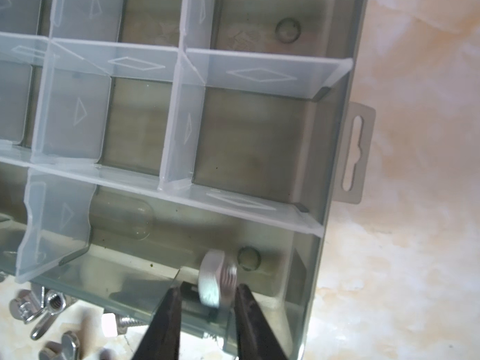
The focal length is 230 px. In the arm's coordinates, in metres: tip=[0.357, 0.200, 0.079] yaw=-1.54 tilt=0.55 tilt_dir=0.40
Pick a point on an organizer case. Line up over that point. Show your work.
Organizer case: pixel (341, 148)
Where the gripper would land: (232, 254)
Offset right in the picture ~ 0.056 m
Offset up in the picture ~ 0.061 m
Picture right, in the arm's axes = (cos(yaw), sin(yaw)) = (cos(-1.54), sin(-1.54)) = (0.031, -1.000)
Picture up, in the arm's axes = (-sin(yaw), cos(yaw)) = (1.000, 0.031)
Move = offset right * picture right + offset up * picture up = 0.056 * (0.031, -1.000) + 0.061 * (1.000, 0.031) = (0.063, -0.054) m
Goal = tip + move = (0.357, 0.200) + (0.063, -0.054) = (0.420, 0.146) m
Length of the move = sqrt(0.063**2 + (-0.054)**2) = 0.083 m
Lined up already (within 0.02 m)? 0.083 >= 0.02, so no
